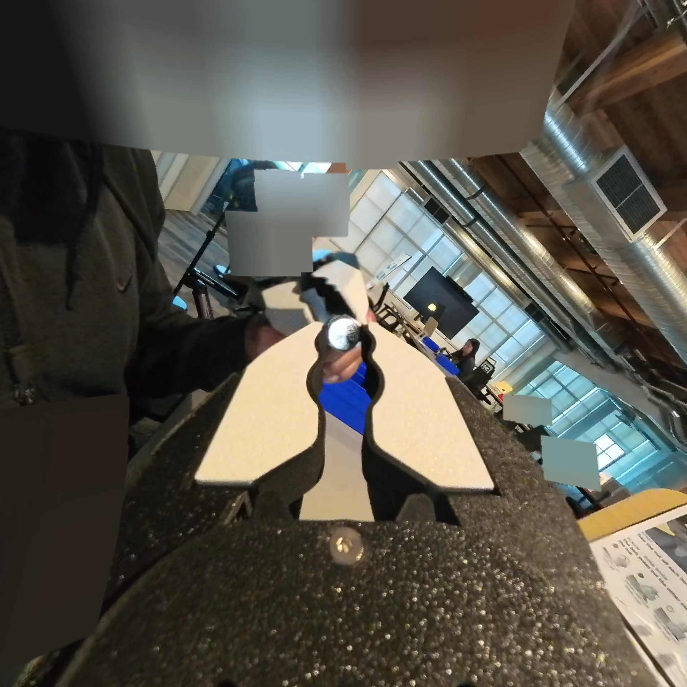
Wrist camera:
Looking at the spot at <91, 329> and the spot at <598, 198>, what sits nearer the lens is the spot at <91, 329>.
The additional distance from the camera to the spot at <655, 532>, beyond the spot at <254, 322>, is 0.16 meters.
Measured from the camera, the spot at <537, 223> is 4.56 meters away.
